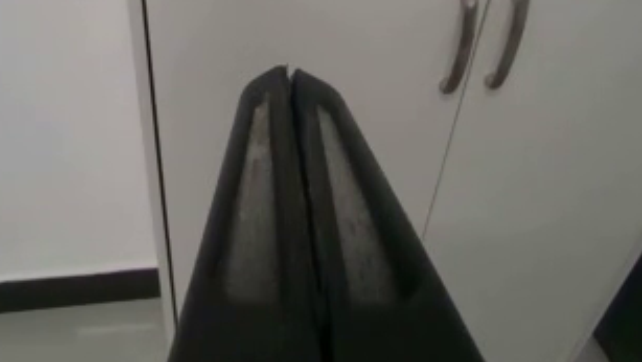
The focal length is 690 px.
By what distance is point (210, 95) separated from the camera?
1.776ft

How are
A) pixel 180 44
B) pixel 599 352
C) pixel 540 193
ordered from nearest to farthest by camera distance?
pixel 180 44, pixel 540 193, pixel 599 352

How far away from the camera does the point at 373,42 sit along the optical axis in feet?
1.81

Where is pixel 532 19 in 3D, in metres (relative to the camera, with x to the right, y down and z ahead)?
(0.171, -0.133, 0.582)

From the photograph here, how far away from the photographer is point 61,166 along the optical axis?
0.97 metres

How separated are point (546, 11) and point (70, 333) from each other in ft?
3.05

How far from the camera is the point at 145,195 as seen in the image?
3.447 feet

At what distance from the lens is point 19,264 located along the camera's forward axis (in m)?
1.10

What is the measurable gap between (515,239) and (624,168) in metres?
0.14

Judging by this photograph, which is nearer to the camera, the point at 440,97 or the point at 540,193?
the point at 440,97

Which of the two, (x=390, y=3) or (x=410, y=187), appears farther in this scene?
(x=410, y=187)

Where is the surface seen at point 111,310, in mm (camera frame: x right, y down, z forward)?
(-367, 226, 1189)

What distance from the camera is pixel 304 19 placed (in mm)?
517

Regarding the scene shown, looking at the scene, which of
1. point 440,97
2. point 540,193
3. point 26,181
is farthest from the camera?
point 26,181

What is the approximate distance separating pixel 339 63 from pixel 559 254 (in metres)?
0.43

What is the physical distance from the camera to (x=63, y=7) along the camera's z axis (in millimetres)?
797

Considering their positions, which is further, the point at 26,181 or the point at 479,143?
the point at 26,181

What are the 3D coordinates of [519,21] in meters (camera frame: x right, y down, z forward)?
(0.157, -0.128, 0.567)

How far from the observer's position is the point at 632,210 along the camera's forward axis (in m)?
0.82

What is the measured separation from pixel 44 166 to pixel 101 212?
0.13 meters

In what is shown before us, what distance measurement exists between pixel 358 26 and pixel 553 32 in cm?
17.5

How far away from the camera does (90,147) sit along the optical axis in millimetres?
963

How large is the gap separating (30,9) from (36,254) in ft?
1.52
